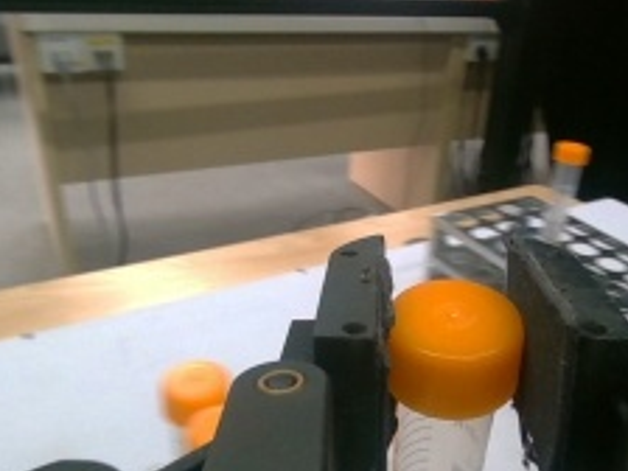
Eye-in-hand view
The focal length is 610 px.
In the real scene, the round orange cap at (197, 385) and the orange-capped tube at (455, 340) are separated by 0.121 m, point to point.
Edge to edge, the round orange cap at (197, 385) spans 0.021 m.
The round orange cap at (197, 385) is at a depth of 0.187 m.
